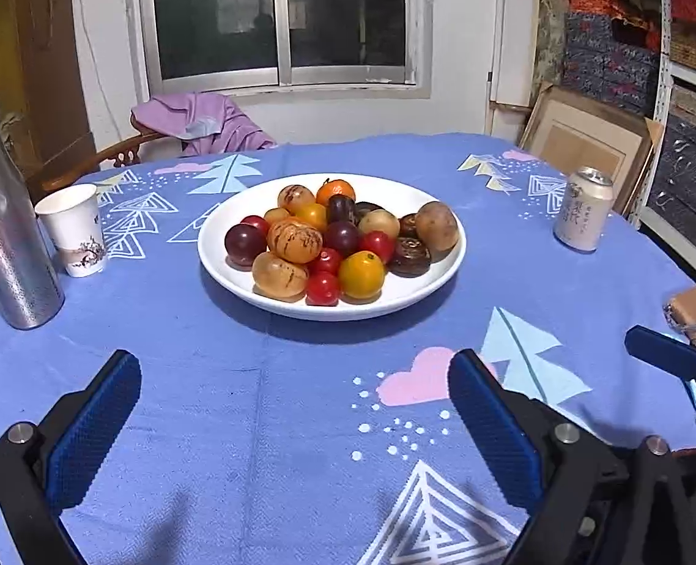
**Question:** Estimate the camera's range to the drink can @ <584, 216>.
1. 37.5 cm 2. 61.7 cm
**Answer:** 1

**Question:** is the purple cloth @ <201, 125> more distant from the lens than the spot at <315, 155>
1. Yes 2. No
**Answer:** 1

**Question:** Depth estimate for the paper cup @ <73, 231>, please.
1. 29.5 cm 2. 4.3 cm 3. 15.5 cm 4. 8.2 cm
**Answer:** 1

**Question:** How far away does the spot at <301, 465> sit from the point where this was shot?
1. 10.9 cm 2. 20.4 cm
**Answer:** 2

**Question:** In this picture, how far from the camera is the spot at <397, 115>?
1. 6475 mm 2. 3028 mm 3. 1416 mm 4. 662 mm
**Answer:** 3

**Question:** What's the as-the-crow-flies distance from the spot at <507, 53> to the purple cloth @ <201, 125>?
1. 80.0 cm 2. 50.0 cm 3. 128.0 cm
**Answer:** 3

